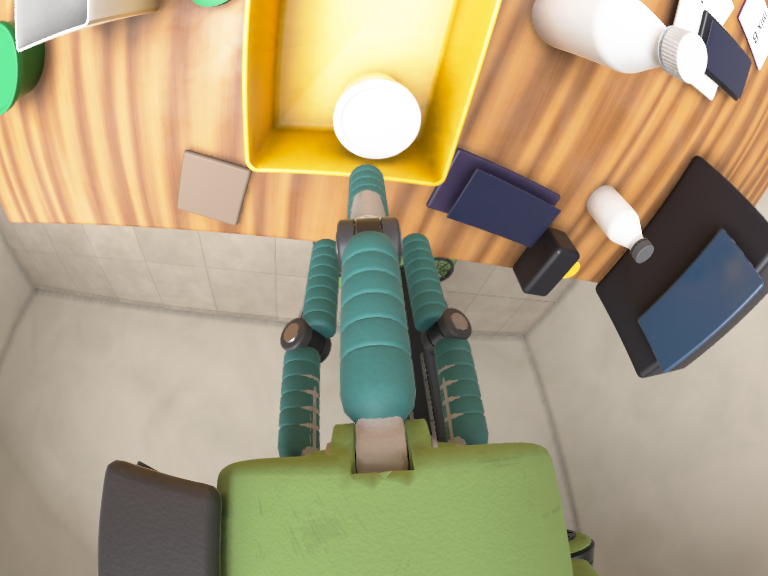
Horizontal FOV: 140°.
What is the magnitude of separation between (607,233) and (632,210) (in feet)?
0.15

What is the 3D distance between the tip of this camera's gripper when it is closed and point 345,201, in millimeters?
222

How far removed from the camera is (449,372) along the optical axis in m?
0.10

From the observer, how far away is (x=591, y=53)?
0.15m

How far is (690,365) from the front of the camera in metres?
0.87

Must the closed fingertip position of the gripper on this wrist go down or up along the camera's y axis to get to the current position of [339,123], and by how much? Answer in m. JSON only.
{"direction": "up", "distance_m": 0.099}

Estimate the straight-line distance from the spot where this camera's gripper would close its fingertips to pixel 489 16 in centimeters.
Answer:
16.4

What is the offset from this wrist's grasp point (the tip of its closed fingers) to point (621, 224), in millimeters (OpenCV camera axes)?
(291, -57, 165)

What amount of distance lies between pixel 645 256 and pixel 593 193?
0.357 ft

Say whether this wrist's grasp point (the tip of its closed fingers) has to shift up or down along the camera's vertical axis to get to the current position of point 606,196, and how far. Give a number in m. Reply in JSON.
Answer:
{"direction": "up", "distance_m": 0.097}

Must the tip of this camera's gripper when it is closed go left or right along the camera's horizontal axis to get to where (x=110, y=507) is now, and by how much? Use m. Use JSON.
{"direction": "left", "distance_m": 0.037}

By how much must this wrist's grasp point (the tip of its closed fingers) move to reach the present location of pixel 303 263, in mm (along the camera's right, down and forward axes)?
(-366, -94, 1283)

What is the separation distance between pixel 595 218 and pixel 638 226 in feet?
0.21

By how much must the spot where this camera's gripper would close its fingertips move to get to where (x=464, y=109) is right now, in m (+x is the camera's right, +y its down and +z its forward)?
(0.060, -0.101, 0.051)

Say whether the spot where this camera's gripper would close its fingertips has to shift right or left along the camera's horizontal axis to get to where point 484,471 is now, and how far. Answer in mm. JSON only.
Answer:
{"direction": "right", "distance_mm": 21}

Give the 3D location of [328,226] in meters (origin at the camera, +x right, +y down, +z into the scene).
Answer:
(-0.065, -0.072, 0.361)

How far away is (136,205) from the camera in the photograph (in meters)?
0.29

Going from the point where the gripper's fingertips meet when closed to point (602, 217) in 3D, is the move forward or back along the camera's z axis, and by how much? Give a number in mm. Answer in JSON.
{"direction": "forward", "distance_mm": 191}

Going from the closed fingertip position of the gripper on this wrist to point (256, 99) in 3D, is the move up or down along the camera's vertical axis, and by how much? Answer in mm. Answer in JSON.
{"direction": "up", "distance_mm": 114}

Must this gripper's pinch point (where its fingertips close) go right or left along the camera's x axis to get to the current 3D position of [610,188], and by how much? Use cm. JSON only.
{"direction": "right", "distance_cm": 30.3}
